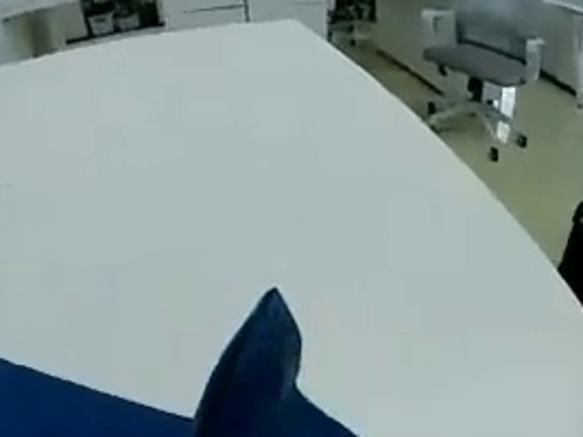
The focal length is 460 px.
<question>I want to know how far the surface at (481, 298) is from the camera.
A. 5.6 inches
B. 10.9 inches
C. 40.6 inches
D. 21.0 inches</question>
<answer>B</answer>
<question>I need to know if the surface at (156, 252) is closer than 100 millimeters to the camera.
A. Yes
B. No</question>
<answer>B</answer>
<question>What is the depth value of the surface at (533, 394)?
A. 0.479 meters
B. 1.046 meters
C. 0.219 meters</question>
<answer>C</answer>
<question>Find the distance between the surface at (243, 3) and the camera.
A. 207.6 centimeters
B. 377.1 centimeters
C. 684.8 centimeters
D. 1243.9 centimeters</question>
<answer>A</answer>
